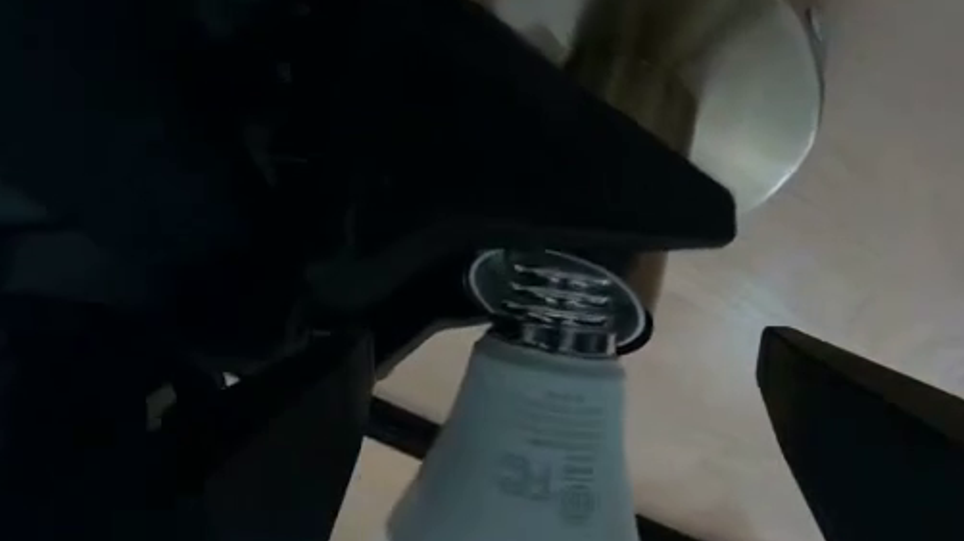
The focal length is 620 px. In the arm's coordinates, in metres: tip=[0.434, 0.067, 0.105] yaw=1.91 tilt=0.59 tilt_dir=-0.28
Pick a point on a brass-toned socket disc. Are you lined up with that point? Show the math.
Brass-toned socket disc: at (709, 29)
Spot straight below the gripper: (602, 287)
Error right in the image ≈ 0.005 m
Error up in the image ≈ 0.017 m
Image right, in the arm's axes = (cos(yaw), sin(yaw)) = (cos(1.91), sin(1.91)) = (-0.333, 0.943)
Image up, in the arm's axes = (-sin(yaw), cos(yaw)) = (-0.943, -0.333)
Move = error right · image right + error up · image up = 0.005 · (-0.333, 0.943) + 0.017 · (-0.943, -0.333) = (-0.018, -0.001) m
Target = tip + move = (0.434, 0.067) + (-0.018, -0.001) = (0.416, 0.066) m
Length of the move = √((-0.018)² + (-0.001)²) = 0.018 m
Lined up (within 0.02 m)? 0.018 < 0.02, so yes
